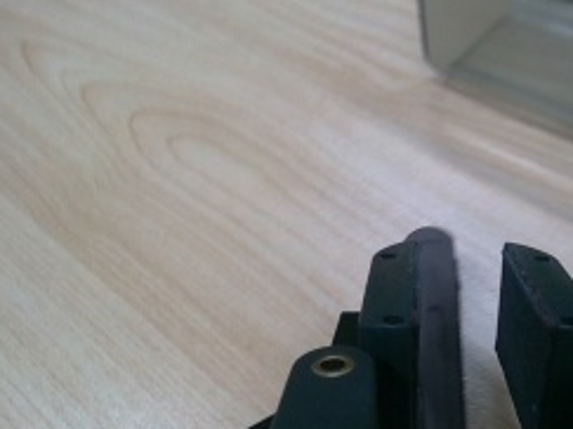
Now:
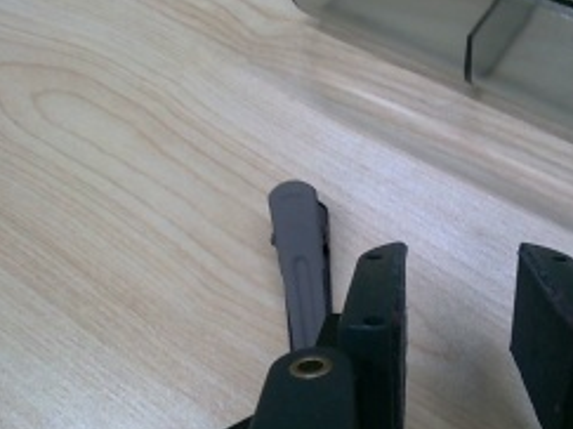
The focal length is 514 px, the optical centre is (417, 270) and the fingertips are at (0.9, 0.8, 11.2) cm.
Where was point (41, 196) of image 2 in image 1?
[167, 233]
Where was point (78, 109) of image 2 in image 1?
[209, 153]
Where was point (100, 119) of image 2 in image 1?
[229, 163]
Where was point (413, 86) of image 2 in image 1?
[542, 143]
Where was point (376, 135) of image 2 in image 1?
[505, 189]
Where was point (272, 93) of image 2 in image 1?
[397, 145]
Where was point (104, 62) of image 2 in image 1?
[236, 112]
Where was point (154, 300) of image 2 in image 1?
[271, 342]
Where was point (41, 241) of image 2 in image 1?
[163, 276]
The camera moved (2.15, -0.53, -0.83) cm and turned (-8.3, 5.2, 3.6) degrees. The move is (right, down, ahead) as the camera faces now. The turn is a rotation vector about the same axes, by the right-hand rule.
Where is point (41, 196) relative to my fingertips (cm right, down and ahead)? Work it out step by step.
In image 1: (167, 233)
Lens distortion: small
Corrected for the turn = (167, 233) rotated by (8.3, -5.2, -3.6) degrees = (96, 172)
Disparity in x = 96 - 41 = 55 px
Pixels from centre = 96 - 417 = -321 px
Depth = (focal length × move right - pixels from centre × move ahead) / disparity = (514 × 2.15 - (-321) × (-0.83)) / 55 = (1105.1 - 266.43) / 55 = 838.67 / 55 = 15.2 cm
Right of the camera = (x - centre x) × depth / focal length = (41 - 417) × 15.2 / 514 = -11.1 cm
Down from the camera = (y - centre y) × depth / focal length = (196 - 270) × 15.2 / 514 = -2.2 cm
Offset = (right, down, depth) - fingertips = (-11.1, -2.2, 15.2) - (0.9, 0.8, 11.2) = (-12.0, -3.0, 4.0) cm
Would the fingertips close on that exact spot? no
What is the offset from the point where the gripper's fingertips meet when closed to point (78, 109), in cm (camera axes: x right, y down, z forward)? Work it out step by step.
In image 1: (209, 153)
Lens distortion: small
Corrected for the turn = (209, 153) rotated by (8.3, -5.2, -3.6) degrees = (131, 81)
Disparity in x = 131 - 78 = 53 px
Pixels from centre = 131 - 417 = -286 px
Depth = (focal length × move right - pixels from centre × move ahead) / disparity = (514 × 2.15 - (-286) × (-0.83)) / 53 = (1105.1 - 237.38) / 53 = 867.72 / 53 = 16.4 cm
Right of the camera = (x - centre x) × depth / focal length = (78 - 417) × 16.4 / 514 = -10.8 cm
Down from the camera = (y - centre y) × depth / focal length = (109 - 270) × 16.4 / 514 = -5.1 cm
Offset = (right, down, depth) - fingertips = (-10.8, -5.1, 16.4) - (0.9, 0.8, 11.2) = (-11.7, -5.9, 5.2) cm
Would the fingertips close on that exact spot? no
